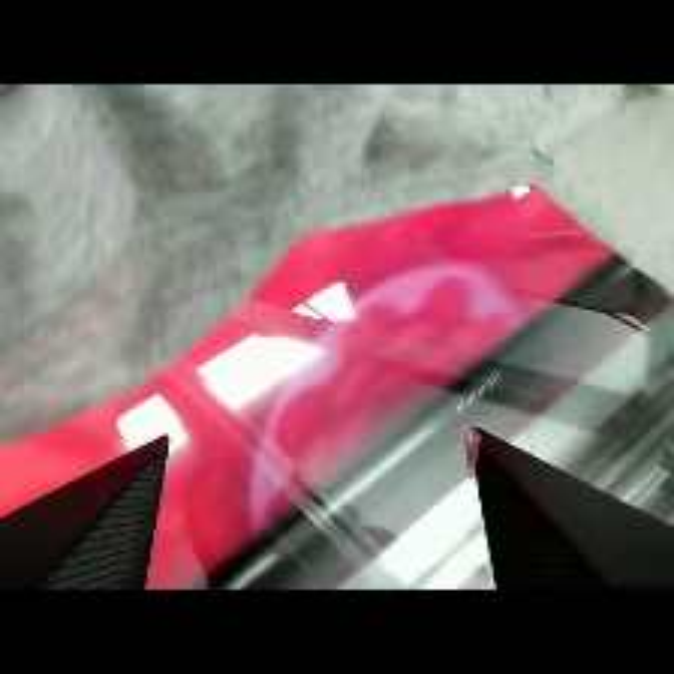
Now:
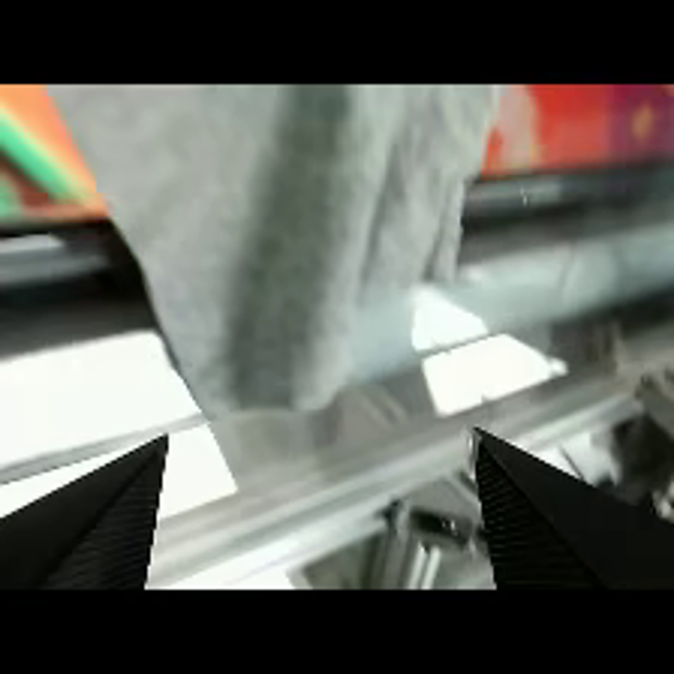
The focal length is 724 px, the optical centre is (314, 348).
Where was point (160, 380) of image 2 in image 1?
out of view
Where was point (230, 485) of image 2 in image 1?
out of view
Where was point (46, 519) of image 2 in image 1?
on the gripper
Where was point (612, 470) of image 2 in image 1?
out of view
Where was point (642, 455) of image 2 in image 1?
out of view
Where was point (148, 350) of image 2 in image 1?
out of view
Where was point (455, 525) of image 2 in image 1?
out of view
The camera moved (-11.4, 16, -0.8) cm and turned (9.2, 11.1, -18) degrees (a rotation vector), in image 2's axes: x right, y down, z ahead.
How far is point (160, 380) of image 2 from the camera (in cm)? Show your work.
Match in image 1: out of view, so can't triangulate
Estimated depth: about 24.2 cm
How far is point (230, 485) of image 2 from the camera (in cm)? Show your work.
Match in image 1: out of view, so can't triangulate
Estimated depth: about 29.2 cm
